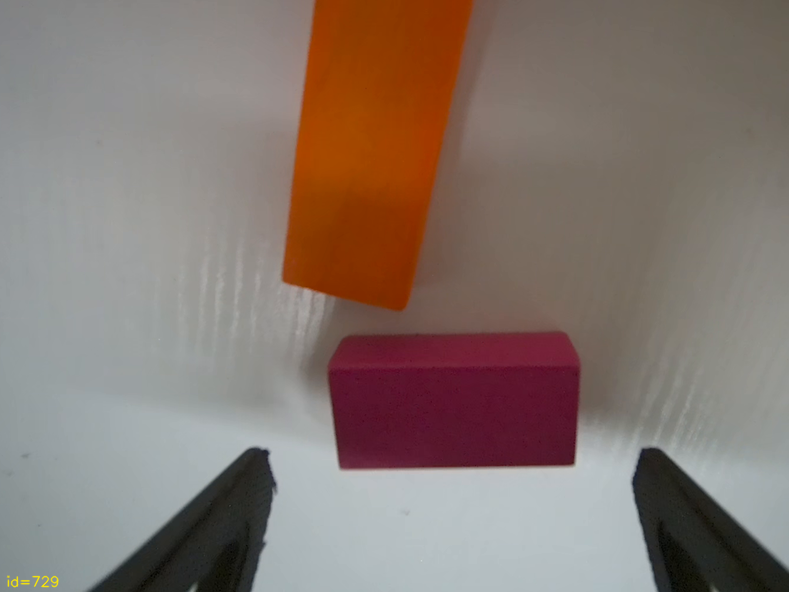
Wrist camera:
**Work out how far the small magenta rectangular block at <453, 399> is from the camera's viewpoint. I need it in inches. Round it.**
4 inches.

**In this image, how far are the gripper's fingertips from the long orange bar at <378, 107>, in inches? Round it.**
3 inches.

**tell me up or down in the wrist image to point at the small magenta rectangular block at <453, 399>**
Up.

